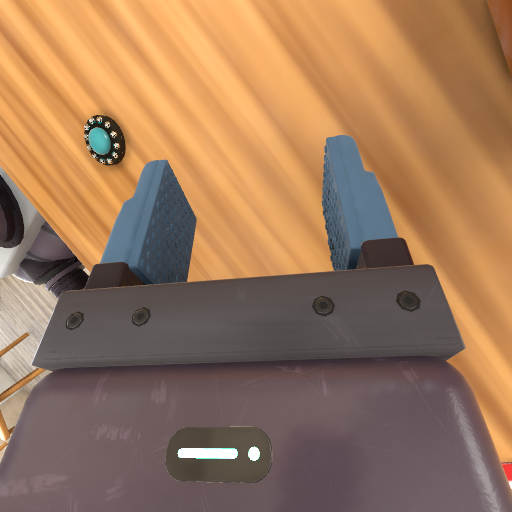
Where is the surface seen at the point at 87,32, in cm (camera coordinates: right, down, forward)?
(-12.8, -17.0, 21.7)

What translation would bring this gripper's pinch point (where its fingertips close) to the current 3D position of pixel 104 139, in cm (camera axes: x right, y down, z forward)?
(-12.3, -6.4, 10.9)

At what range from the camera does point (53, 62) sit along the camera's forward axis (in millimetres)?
239

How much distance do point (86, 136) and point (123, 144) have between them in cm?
3.5

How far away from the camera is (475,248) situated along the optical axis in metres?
0.175

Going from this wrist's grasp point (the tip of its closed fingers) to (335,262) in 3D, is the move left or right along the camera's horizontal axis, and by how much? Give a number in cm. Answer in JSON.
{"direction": "right", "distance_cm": 3.2}

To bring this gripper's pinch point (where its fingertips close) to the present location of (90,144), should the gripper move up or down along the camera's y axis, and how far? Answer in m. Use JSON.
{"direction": "up", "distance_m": 0.062}

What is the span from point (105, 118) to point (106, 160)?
0.034 meters

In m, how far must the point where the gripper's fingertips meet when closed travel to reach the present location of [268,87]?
0.096

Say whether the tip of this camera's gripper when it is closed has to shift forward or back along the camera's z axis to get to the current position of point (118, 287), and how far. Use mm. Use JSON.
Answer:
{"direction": "back", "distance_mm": 52}

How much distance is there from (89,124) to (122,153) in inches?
1.41

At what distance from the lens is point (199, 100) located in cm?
20.5

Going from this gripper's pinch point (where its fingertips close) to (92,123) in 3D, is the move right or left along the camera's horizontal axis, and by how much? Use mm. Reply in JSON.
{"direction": "left", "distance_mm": 135}

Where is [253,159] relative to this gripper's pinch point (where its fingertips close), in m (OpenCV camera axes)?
(0.000, -0.038, 0.079)

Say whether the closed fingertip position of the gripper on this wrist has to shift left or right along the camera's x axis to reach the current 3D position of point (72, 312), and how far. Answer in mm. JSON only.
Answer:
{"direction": "left", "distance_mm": 45}

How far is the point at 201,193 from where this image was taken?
0.233 m

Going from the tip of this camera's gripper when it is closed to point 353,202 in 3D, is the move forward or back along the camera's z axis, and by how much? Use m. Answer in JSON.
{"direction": "back", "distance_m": 0.041}

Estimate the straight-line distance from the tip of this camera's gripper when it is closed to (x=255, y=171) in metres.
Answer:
0.087

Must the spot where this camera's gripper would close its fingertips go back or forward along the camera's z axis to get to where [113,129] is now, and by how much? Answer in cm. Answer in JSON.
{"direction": "forward", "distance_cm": 10.7}

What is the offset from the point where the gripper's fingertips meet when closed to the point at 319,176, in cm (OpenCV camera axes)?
(4.5, -2.2, 6.6)
